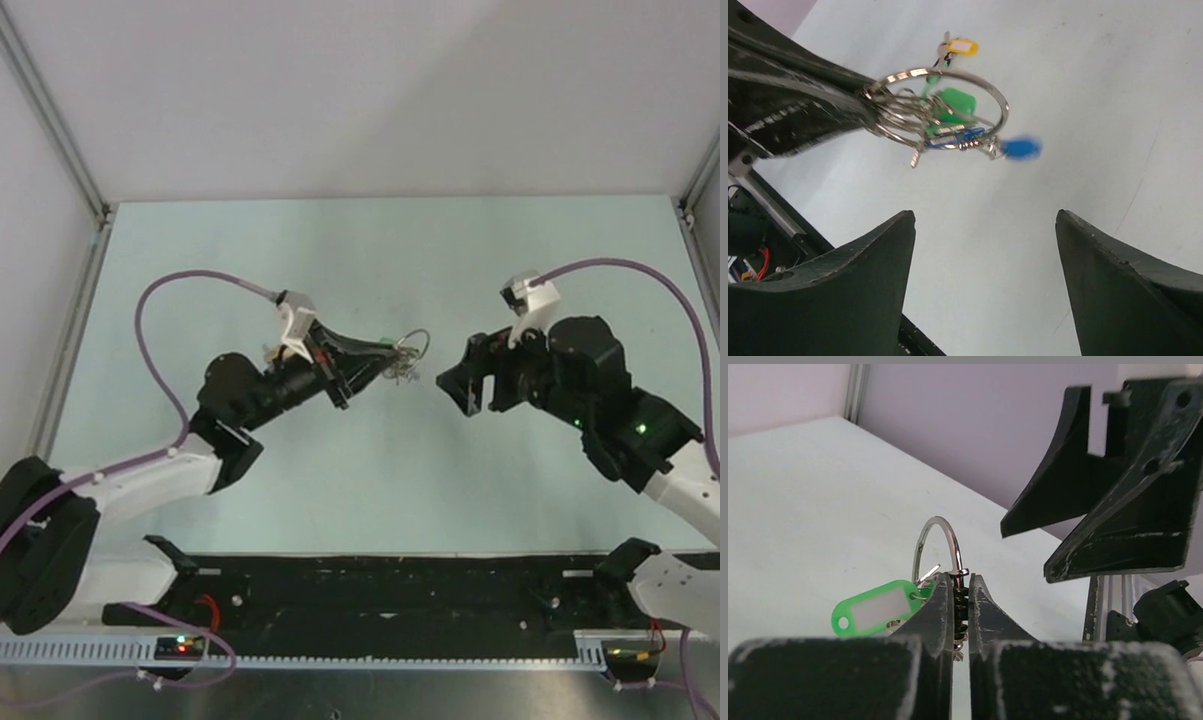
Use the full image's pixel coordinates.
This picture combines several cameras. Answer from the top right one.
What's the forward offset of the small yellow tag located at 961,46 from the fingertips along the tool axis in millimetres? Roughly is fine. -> Around 361 millimetres
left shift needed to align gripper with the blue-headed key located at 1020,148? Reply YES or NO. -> NO
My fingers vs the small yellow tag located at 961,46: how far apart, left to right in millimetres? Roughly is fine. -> 37 millimetres to the left
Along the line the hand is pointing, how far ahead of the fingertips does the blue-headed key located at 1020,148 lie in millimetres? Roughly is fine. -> Around 193 millimetres
